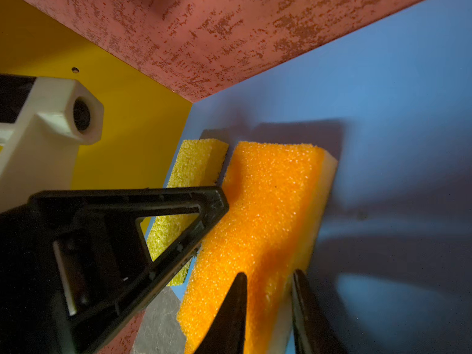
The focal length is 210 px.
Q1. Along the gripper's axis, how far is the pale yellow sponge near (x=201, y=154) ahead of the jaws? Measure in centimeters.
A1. Around 12cm forward.

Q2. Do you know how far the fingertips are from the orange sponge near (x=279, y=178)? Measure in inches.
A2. Around 2in, I'd say.

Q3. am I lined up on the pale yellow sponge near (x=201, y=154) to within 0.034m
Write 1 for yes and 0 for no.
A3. 0

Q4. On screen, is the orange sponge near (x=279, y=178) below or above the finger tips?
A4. The orange sponge near (x=279, y=178) appears above the finger tips in the frame.

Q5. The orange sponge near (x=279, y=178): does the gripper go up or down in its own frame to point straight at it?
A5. Move the gripper up.

